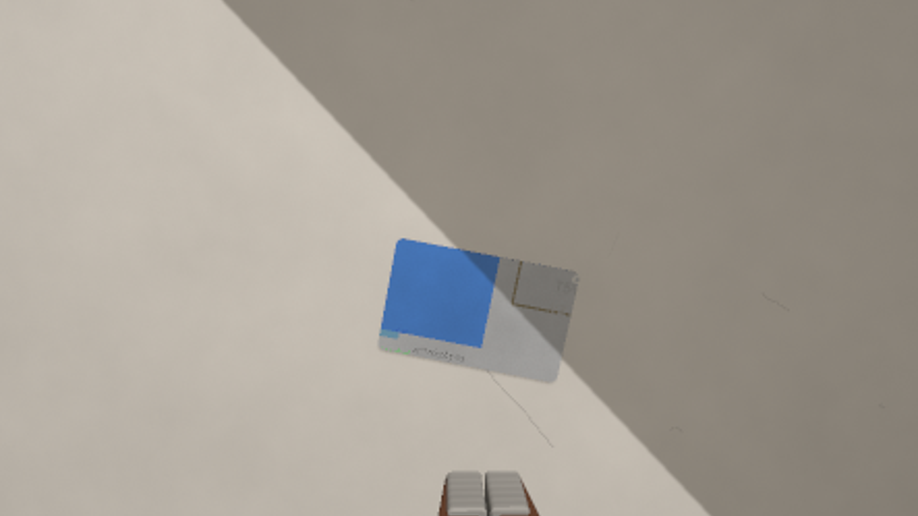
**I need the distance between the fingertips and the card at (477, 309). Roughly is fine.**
I estimate 118 mm.

